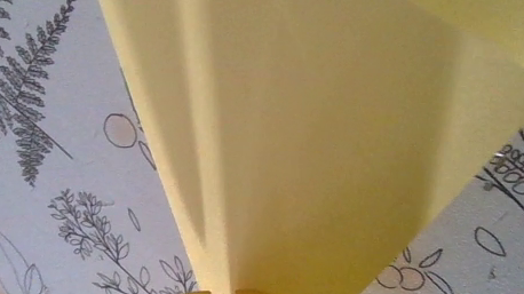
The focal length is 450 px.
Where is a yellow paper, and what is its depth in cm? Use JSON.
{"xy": [318, 113], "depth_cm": 7.6}
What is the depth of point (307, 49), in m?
0.074
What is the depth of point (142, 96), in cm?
9.4
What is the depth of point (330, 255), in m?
0.083
